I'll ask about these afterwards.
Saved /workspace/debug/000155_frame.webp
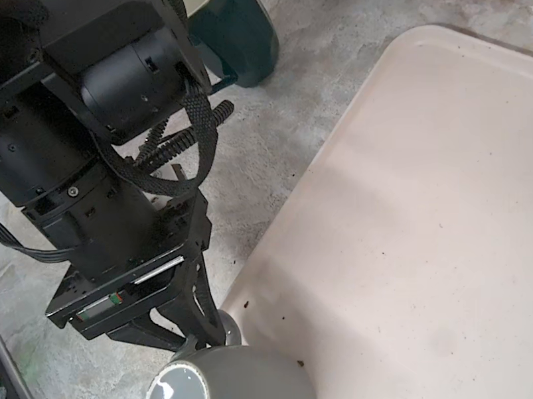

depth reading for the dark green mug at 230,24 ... 39.8cm
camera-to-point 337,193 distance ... 37.6cm
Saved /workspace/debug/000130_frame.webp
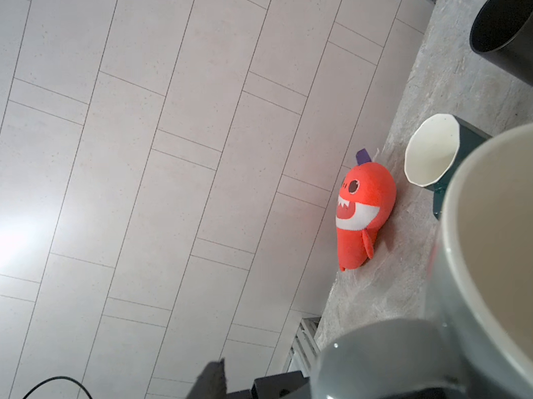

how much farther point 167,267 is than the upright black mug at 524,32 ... 41.7cm
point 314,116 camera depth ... 71.5cm
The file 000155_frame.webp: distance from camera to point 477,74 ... 34.8cm
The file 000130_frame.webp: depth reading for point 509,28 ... 38.1cm
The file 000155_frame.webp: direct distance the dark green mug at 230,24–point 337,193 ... 16.7cm
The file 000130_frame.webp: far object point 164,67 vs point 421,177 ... point 164,67
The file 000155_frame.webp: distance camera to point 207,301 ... 31.1cm
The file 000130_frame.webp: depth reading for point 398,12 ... 68.8cm
